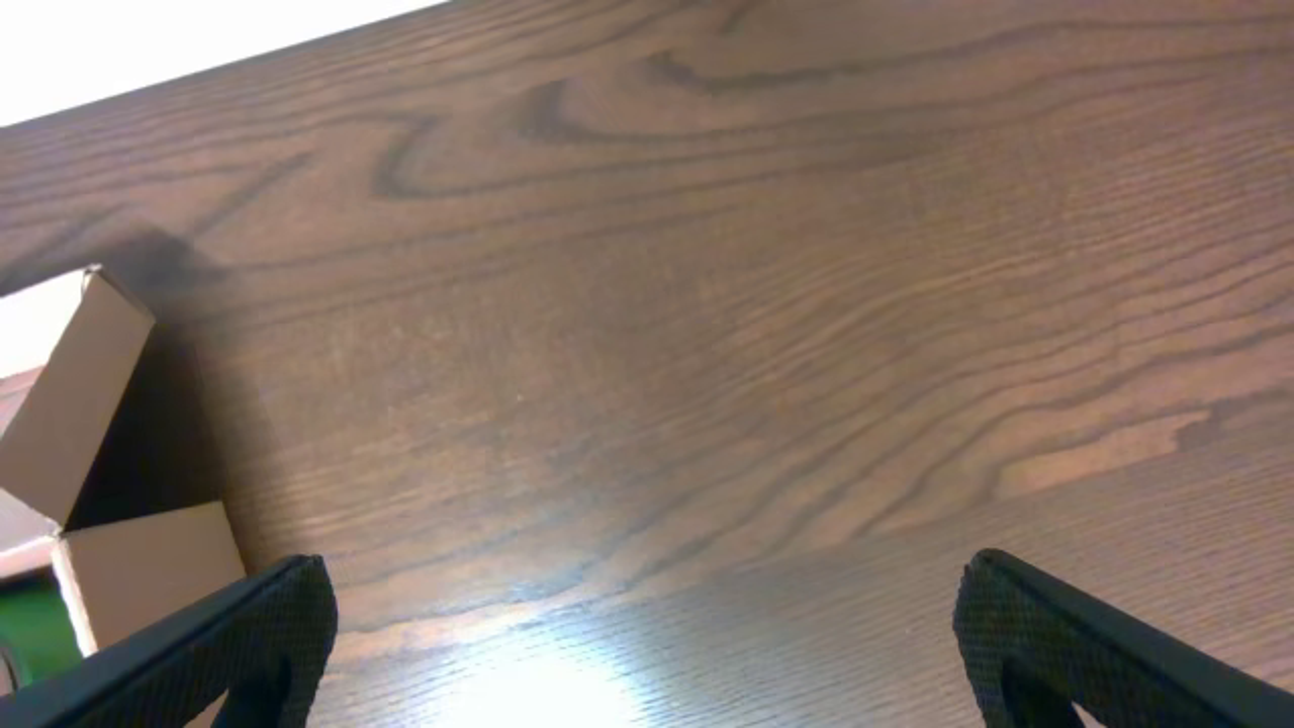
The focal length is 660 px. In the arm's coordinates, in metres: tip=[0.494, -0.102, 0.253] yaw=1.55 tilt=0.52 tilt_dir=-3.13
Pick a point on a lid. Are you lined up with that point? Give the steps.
Lid: pixel (73, 324)
Where the gripper would land: (653, 472)
Offset right in the image ≈ -0.272 m
Offset up in the image ≈ 0.071 m
Image right, in the arm's axes = (cos(yaw), sin(yaw)) = (cos(1.55), sin(1.55)) = (0.021, 1.000)
Image up, in the arm's axes = (-sin(yaw), cos(yaw)) = (-1.000, 0.021)
Move = offset right * image right + offset up * image up = -0.272 * (0.021, 1.000) + 0.071 * (-1.000, 0.021) = (-0.077, -0.271) m
Goal = tip + move = (0.494, -0.102) + (-0.077, -0.271) = (0.417, -0.373) m
Distance to move = sqrt((-0.077)^2 + (-0.271)^2) = 0.282 m
Lined up (within 0.02 m)? 0.282 >= 0.02, so no
